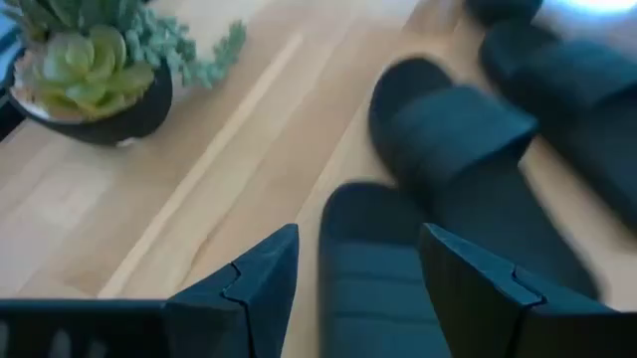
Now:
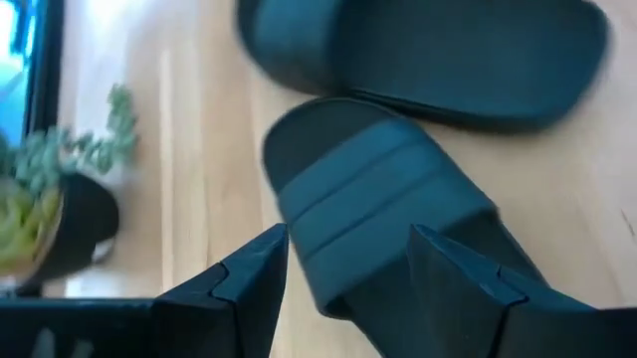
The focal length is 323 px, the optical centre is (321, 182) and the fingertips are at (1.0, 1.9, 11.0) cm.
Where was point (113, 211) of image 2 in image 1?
[161, 117]
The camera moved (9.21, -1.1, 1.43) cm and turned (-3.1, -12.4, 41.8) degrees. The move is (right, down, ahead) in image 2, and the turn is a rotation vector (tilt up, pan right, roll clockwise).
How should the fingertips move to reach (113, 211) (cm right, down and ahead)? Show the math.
Match in image 1: (161, 117)
Lens distortion: small
With the camera's turn undone = (161, 117) rotated by (3.1, 12.4, -41.8) degrees = (227, 197)
Shift in x = 227 - 113 = 114 px
Pixels from centre = 227 - 321 = -94 px
Depth = (focal length * move right - pixels from centre * move ahead) / shift = (323 * 9.21 - (-94) * 1.43) / 114 = (2974.83 - (-134.42)) / 114 = 3109.25 / 114 = 27.3 cm
Right of the camera: about -17.8 cm
Down from the camera: about 2.5 cm
From the fingertips = (right, down, depth) - fingertips = (-17.8, 2.5, 27.3) - (1.0, 1.9, 11.0) = (-18.8, 0.6, 16.3) cm
Between the fingers? no
